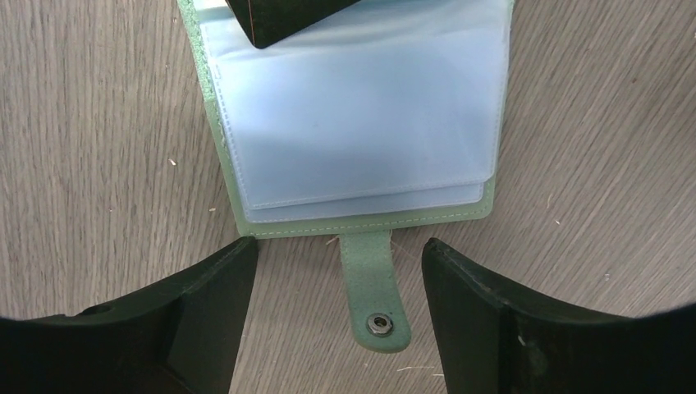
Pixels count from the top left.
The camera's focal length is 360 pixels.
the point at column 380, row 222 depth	14.2 centimetres
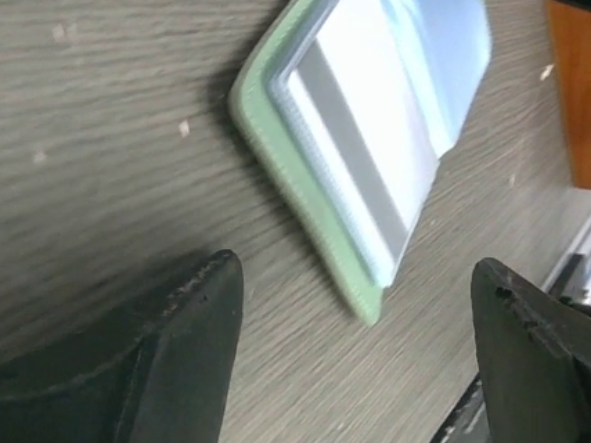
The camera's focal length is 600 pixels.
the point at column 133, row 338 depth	9.5 centimetres
